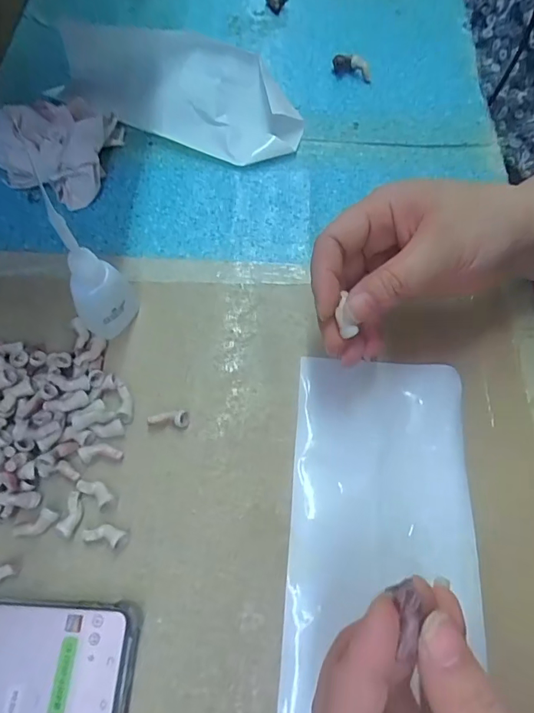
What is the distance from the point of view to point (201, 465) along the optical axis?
24.9 cm

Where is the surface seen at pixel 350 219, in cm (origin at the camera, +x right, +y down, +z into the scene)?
(4.4, -7.1, 23.0)

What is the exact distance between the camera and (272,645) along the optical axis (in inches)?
8.44

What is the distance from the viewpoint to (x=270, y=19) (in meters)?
0.436

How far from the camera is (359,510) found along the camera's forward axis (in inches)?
9.55

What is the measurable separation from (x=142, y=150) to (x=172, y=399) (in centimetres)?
21.6

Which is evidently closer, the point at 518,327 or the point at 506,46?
the point at 518,327

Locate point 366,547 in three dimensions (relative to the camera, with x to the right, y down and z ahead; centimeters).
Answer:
(5.3, 10.1, 23.3)

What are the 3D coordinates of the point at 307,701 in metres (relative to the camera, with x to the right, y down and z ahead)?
(0.019, 0.158, 0.202)

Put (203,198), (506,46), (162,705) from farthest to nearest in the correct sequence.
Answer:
(506,46)
(203,198)
(162,705)

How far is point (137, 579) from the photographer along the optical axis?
0.224 meters

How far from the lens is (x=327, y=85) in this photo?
0.393m

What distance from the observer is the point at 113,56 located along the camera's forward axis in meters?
0.355

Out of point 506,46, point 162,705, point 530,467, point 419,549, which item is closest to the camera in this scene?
point 162,705

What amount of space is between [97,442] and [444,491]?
0.650 feet

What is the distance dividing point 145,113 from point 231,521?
0.318 meters

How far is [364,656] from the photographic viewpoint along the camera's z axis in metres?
0.136

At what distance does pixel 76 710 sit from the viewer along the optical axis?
0.635 ft

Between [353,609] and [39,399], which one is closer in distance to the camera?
[353,609]

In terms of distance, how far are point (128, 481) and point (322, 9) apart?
1.537 feet

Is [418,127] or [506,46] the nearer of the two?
[418,127]

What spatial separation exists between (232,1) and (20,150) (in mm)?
282

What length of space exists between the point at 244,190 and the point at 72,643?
30.1 centimetres
